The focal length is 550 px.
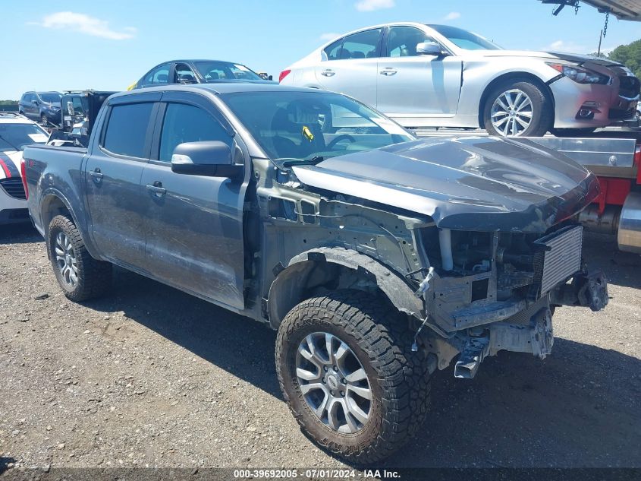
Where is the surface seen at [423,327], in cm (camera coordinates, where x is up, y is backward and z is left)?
(-43, -270, -51)

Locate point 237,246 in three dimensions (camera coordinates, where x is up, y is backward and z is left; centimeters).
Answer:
(-4, -333, 50)

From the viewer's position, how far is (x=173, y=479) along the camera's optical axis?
284 cm

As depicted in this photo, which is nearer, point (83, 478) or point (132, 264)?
point (83, 478)

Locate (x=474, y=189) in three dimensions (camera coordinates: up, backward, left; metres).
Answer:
(0.25, -2.73, -0.77)

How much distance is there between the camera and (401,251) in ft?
8.66

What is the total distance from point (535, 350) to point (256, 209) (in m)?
1.72

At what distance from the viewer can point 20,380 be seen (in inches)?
153

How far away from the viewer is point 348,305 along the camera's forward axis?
280 centimetres

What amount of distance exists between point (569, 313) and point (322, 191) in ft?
10.1

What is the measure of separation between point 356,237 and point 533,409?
166 cm

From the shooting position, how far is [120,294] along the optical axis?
5535mm

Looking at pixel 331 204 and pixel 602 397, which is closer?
pixel 331 204

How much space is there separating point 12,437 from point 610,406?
12.0ft

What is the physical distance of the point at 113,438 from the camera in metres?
3.20

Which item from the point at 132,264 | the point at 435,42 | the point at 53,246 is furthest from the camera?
the point at 435,42

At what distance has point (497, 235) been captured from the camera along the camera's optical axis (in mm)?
2744

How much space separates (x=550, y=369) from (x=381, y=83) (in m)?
4.64

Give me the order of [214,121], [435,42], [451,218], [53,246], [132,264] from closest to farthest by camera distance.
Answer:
[451,218] < [214,121] < [132,264] < [53,246] < [435,42]

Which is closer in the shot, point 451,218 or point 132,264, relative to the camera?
point 451,218

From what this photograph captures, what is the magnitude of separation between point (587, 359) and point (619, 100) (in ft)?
10.1

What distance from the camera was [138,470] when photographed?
114 inches

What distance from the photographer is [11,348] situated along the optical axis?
4.41 m
